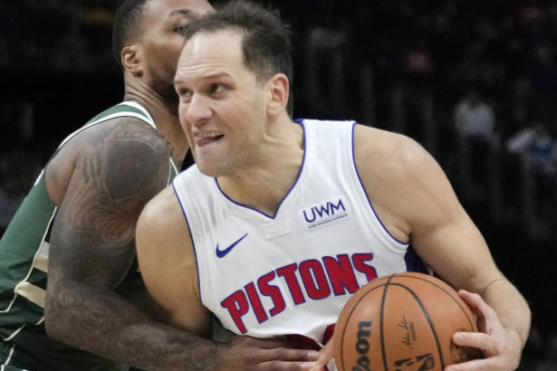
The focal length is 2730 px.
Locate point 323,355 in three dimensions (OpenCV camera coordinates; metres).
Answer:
(0.13, 0.48, 7.79)

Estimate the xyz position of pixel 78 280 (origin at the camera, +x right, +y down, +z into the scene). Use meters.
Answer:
(-0.62, 0.30, 8.47)

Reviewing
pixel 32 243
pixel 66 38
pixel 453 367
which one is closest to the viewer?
pixel 453 367

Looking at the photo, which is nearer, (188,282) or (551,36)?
(188,282)

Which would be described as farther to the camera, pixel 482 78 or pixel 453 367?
pixel 482 78

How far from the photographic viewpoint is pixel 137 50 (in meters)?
9.53

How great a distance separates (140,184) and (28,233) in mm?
541

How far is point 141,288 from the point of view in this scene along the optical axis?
29.9ft

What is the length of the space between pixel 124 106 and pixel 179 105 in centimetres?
51

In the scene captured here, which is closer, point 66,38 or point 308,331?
point 308,331

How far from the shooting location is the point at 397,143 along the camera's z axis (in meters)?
8.15

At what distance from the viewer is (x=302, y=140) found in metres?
8.47

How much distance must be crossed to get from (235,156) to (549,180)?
22.1 m

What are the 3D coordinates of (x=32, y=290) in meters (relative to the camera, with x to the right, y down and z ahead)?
(-0.80, 0.34, 8.84)

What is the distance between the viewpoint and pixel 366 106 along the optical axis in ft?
104

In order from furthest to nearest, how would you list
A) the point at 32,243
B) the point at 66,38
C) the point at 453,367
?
1. the point at 66,38
2. the point at 32,243
3. the point at 453,367

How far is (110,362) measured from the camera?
905 cm

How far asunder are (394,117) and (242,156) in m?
23.3

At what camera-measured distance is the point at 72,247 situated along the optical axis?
849 centimetres

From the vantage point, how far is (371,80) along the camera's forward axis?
32338mm

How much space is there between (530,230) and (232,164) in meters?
22.6

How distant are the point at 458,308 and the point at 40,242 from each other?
5.96ft

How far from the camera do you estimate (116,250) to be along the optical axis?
863cm
